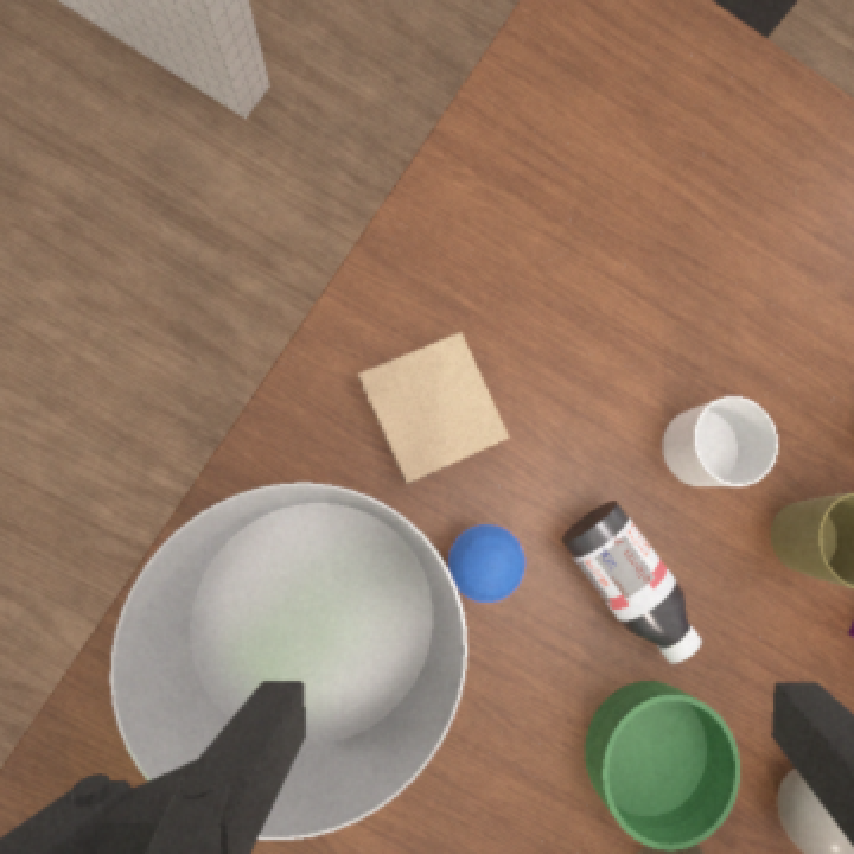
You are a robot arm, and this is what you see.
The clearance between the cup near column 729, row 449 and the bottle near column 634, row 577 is 6.2 cm.
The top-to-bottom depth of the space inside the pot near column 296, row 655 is 11.0 cm.
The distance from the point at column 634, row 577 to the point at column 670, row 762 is 16.2 cm.
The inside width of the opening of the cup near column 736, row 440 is 6.6 cm.
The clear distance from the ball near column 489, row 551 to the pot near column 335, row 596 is 1.0 cm.
